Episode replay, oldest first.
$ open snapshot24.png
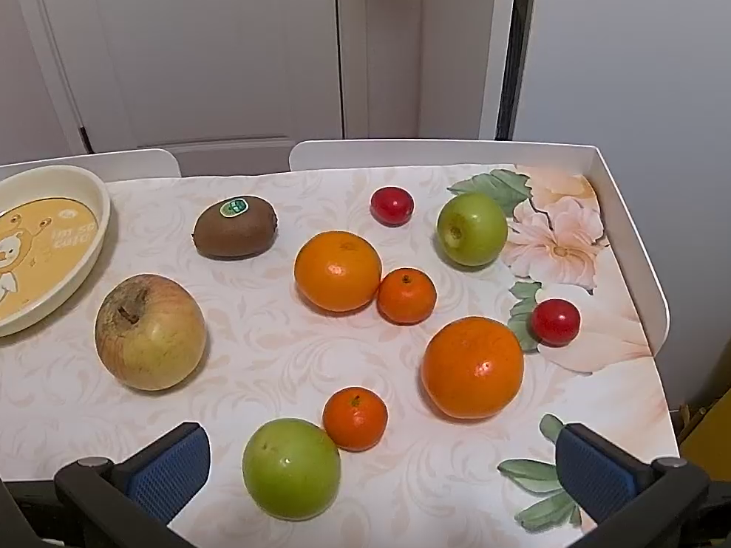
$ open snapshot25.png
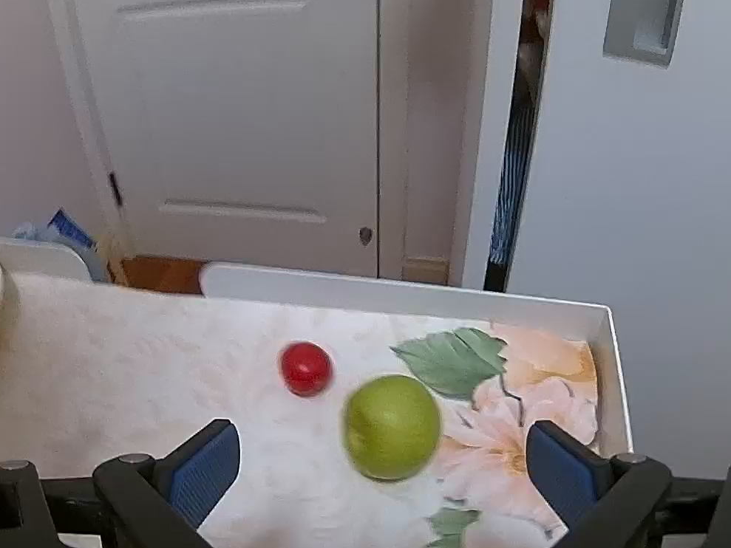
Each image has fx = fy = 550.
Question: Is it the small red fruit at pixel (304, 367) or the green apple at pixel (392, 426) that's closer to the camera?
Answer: The green apple

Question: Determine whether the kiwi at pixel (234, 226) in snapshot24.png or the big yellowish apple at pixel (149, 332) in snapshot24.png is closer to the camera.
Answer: The big yellowish apple

